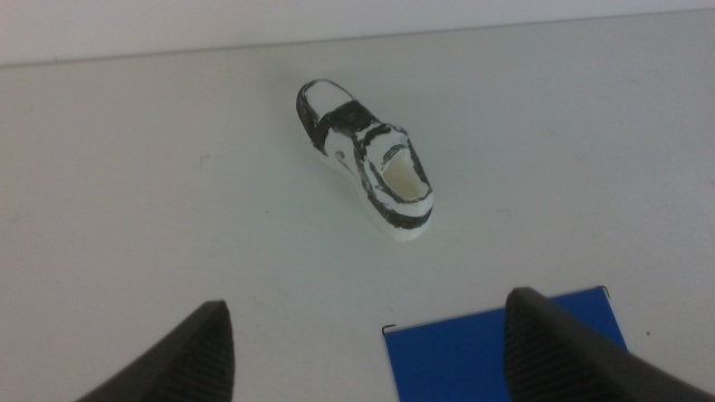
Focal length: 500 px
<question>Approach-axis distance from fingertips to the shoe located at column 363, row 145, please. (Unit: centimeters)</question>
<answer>About 28.1 cm</answer>
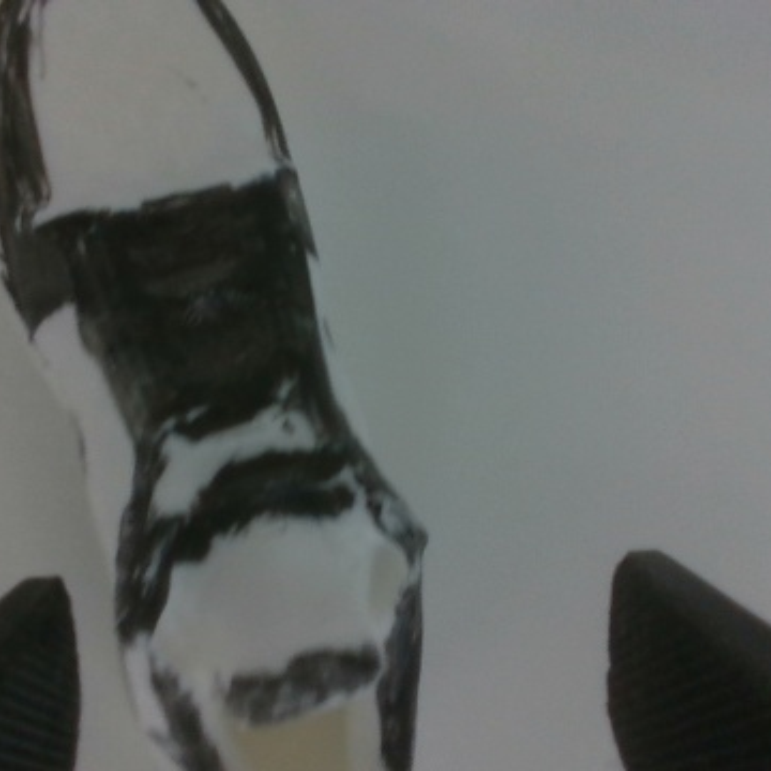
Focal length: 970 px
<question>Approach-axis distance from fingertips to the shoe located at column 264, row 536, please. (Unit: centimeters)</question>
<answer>About 1.5 cm</answer>
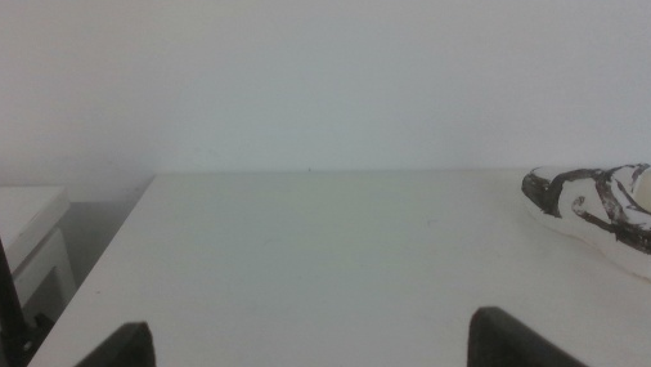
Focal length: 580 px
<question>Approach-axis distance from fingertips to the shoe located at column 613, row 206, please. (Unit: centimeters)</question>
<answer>About 31.1 cm</answer>
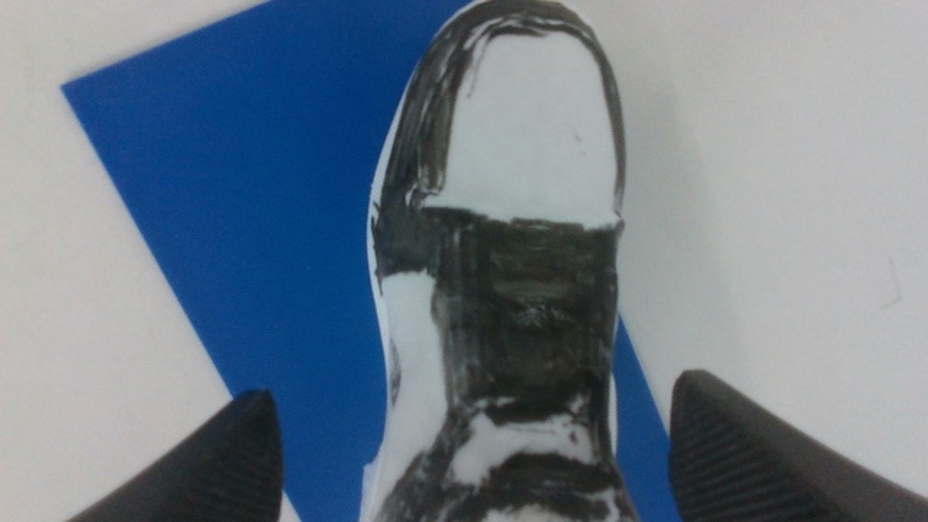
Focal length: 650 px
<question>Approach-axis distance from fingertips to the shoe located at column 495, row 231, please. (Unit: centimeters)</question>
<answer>About 0.7 cm</answer>
